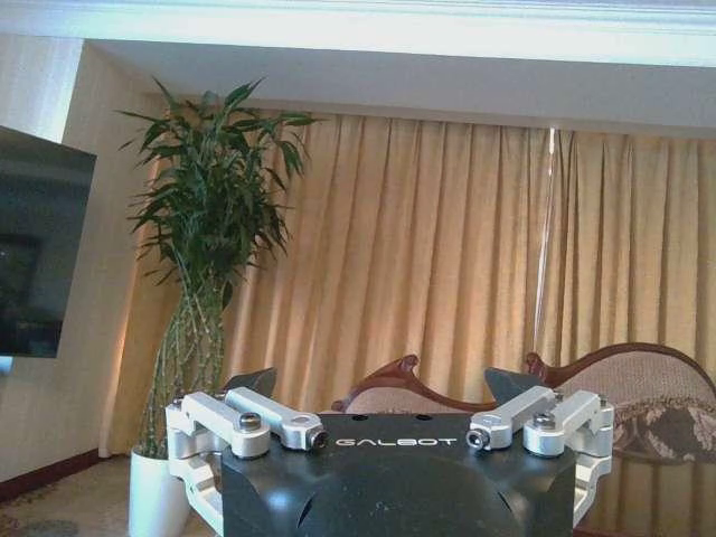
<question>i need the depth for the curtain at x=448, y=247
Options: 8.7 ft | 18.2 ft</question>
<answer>8.7 ft</answer>
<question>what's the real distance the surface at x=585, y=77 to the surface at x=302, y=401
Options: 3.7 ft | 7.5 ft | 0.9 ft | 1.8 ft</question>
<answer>7.5 ft</answer>
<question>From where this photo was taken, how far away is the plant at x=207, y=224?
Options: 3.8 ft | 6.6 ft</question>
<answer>6.6 ft</answer>
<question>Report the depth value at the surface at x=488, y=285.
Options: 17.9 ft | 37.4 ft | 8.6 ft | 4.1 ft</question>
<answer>8.6 ft</answer>
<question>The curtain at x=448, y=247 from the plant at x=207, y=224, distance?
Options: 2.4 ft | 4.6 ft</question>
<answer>4.6 ft</answer>
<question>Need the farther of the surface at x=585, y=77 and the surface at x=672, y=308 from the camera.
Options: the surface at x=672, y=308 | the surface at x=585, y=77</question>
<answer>the surface at x=672, y=308</answer>
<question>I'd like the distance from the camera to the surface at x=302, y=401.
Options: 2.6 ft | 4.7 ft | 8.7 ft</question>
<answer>8.7 ft</answer>
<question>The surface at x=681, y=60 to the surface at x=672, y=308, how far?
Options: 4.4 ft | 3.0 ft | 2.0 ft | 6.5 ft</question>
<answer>4.4 ft</answer>
